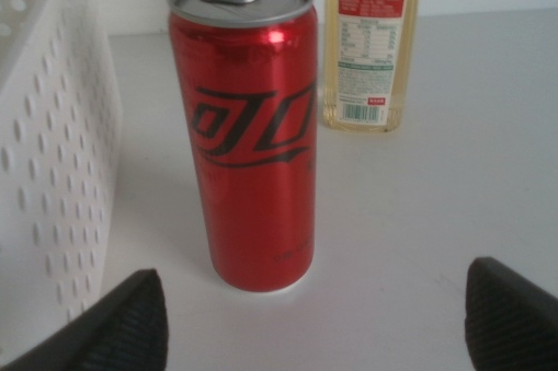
required lateral move for the aluminium soda can = left
